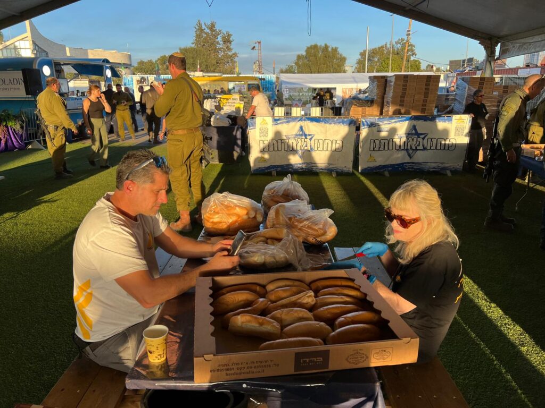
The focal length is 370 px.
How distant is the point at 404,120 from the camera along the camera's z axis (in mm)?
8859

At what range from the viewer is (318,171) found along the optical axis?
30.9 feet

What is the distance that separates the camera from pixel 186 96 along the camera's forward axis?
5070 mm

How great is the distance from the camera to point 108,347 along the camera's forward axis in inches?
82.9

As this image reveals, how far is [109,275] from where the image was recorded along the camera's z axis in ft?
6.48

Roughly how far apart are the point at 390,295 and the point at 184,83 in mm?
4082

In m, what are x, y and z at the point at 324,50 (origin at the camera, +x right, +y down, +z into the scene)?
(9.20, -27.05, 65.38)

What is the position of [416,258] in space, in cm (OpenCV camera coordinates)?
(83, 32, 216)

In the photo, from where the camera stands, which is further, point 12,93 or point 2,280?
point 12,93

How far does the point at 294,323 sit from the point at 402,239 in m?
0.96

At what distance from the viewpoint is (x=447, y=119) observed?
8.87 m

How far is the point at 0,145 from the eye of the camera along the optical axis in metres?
12.7

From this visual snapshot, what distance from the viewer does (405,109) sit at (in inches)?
401

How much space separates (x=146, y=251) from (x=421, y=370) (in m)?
1.80

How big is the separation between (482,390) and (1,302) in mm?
4437

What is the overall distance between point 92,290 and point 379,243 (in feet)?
6.17

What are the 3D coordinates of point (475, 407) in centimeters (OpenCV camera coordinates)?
(138, 139, 254)

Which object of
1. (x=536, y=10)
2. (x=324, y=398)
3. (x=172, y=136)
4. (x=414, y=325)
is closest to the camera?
(x=324, y=398)

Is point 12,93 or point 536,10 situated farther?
point 12,93

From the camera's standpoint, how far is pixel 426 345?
211 centimetres

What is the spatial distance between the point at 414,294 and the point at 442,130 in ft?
25.9

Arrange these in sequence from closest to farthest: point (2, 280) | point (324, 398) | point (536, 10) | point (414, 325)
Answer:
point (324, 398), point (414, 325), point (2, 280), point (536, 10)
